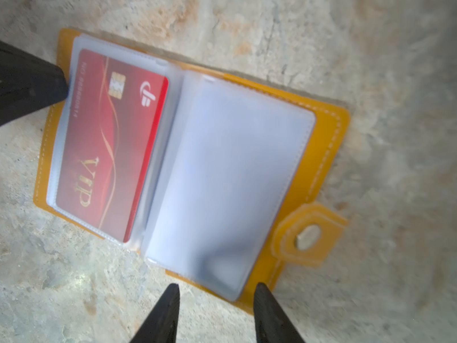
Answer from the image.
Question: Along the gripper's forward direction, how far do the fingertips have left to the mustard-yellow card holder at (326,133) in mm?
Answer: roughly 26 mm

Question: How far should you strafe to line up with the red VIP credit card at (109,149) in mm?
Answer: left by 55 mm

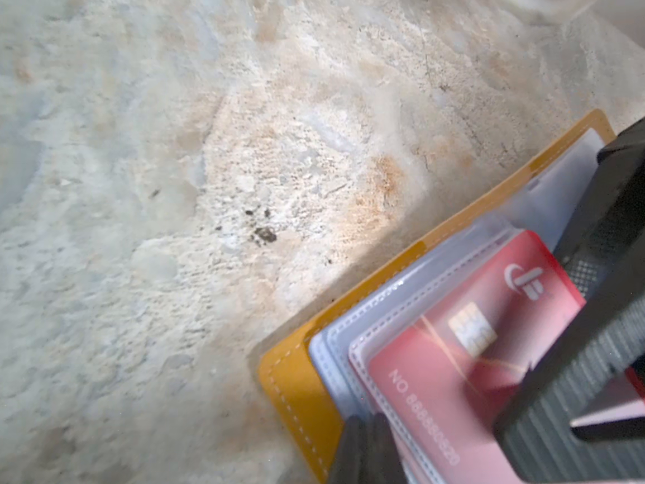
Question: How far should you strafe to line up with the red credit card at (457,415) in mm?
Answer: right by 23 mm

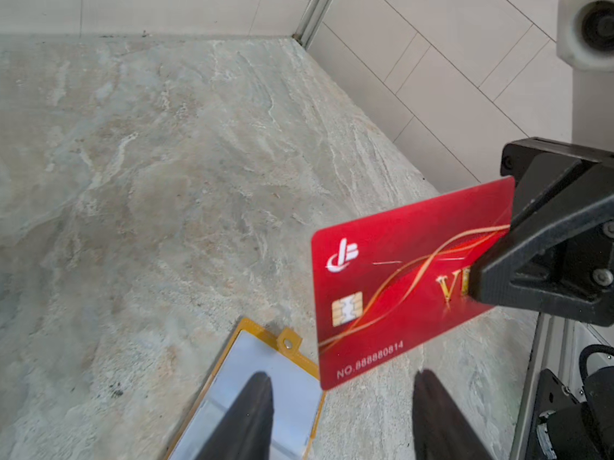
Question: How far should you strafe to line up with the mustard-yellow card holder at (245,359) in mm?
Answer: left by 83 mm

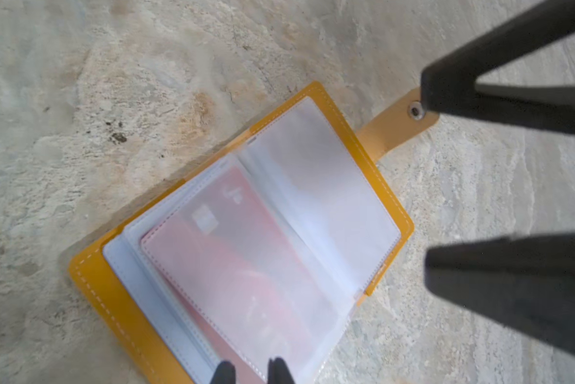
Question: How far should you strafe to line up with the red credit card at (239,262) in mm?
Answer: left by 3 mm

